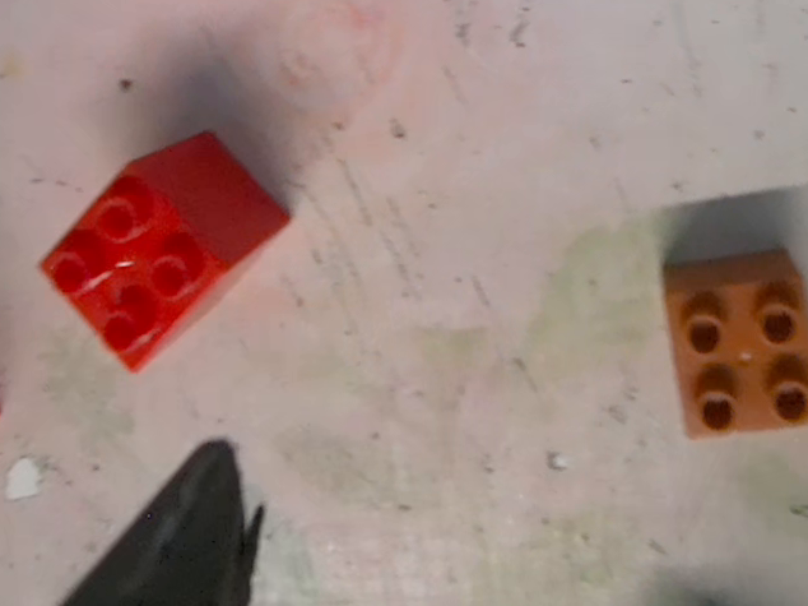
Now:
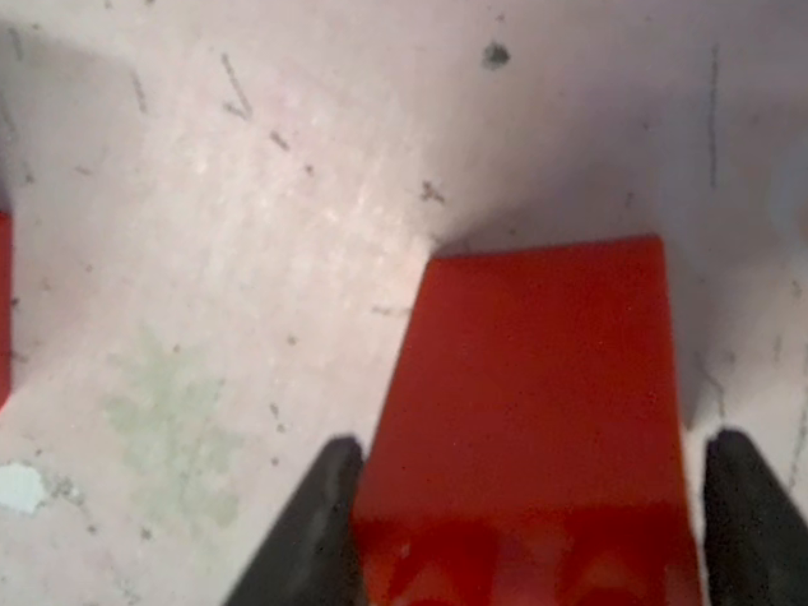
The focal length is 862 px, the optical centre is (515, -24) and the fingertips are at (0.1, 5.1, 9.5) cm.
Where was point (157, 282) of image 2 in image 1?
[40, 295]
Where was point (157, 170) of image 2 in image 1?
[17, 233]
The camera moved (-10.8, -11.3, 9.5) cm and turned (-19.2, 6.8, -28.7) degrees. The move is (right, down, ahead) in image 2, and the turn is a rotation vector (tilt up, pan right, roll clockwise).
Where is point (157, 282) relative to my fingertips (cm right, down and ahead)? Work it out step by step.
Same point in image 1: (40, 295)
Lens distortion: small
Without the rotation = (40, 295) rotated by (19.2, -6.8, 28.7) degrees = (-120, -287)
Shift in y = -287 − 282 = -569 px
Pixels from centre = -287 − (-24) = -263 px
Depth = (focal length × move down − pixels from centre × move ahead) ÷ shift = (862 × (-11.3) − (-263) × 9.5) ÷ (-569) = (-9740.6 − (-2498.5)) ÷ (-569) = -7242.1 ÷ (-569) = 12.7 cm
Right of the camera ≈ -5.3 cm
Down from the camera ≈ 4.2 cm
Offset = (right, down, depth) − fingertips = (-5.3, 4.2, 12.7) − (0.1, 5.1, 9.5) = (-5.4, -0.9, 3.2) cm
Between the fingers? no
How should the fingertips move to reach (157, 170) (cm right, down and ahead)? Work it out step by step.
Same point in image 1: (17, 233)
Lens distortion: small
Without the rotation = (17, 233) rotated by (19.2, -6.8, 28.7) degrees = (-127, -362)
Shift in y = -362 − 170 = -532 px
Pixels from centre = -362 − (-24) = -338 px
Depth = (focal length × move down − pixels from centre × move ahead) ÷ shift = (862 × (-11.3) − (-338) × 9.5) ÷ (-532) = (-9740.6 − (-3211)) ÷ (-532) = -6529.6 ÷ (-532) = 12.3 cm
Right of the camera ≈ -5.1 cm
Down from the camera ≈ 2.6 cm
Offset = (right, down, depth) − fingertips = (-5.1, 2.6, 12.3) − (0.1, 5.1, 9.5) = (-5.2, -2.5, 2.8) cm
Between the fingers? no
